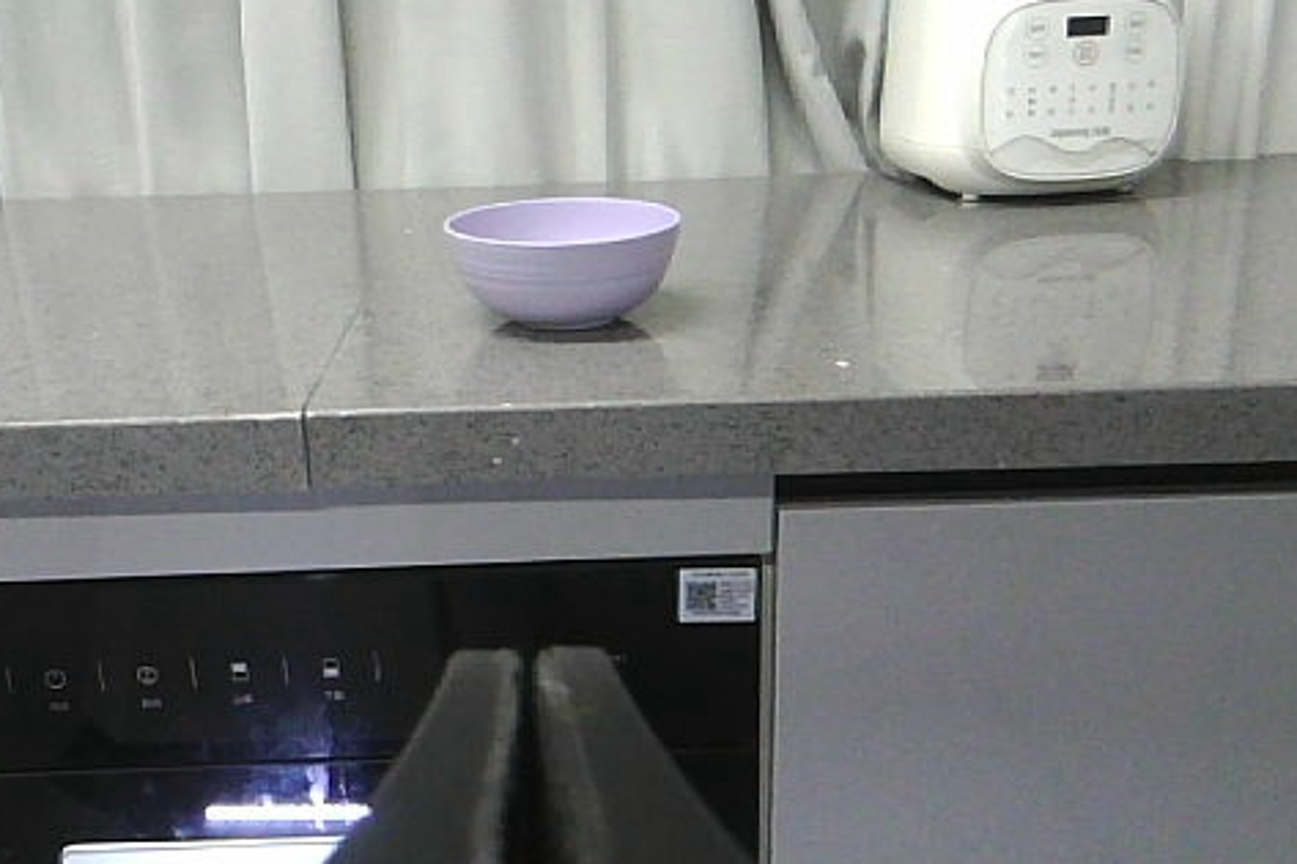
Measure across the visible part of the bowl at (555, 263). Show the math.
Physical span: about 11.5 cm
Endpoints: (456, 263), (667, 263)
Apparent span = 667 - 456 = 211 px
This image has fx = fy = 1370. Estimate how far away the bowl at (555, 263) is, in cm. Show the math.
Distance from the camera = focal length * physical span / apparent span = 1370 * 11.5 / 211 = 74.7 cm
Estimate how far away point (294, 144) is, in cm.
124.5
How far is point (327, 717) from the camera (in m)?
0.721
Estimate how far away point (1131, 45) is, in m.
1.007
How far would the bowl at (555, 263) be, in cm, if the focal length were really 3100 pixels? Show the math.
Distance from the camera = focal length * physical span / apparent span = 3100 * 11.5 / 211 = 169.0 cm
